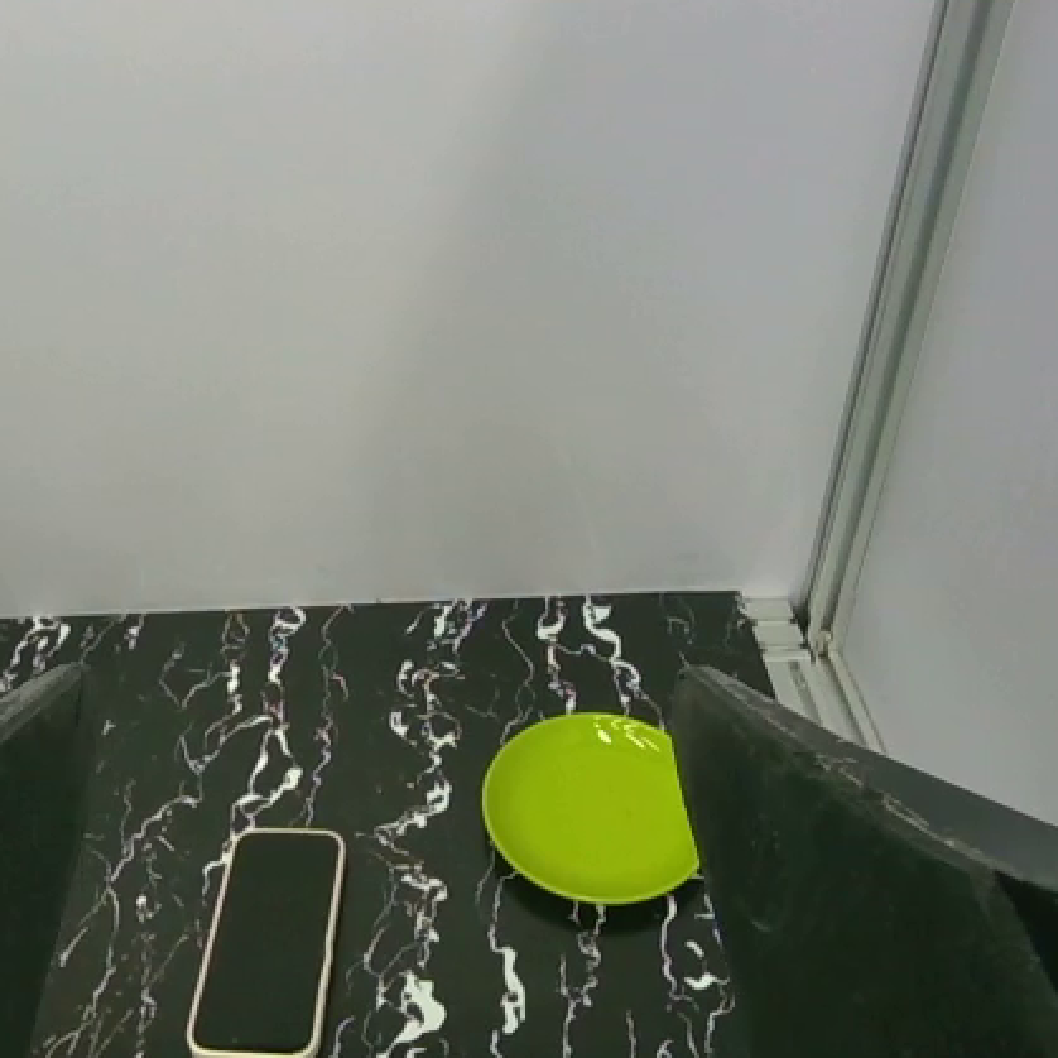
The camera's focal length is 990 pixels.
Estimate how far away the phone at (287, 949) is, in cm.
62.0
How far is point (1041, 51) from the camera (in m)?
0.50
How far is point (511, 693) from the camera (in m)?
0.75
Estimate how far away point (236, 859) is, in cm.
64.6
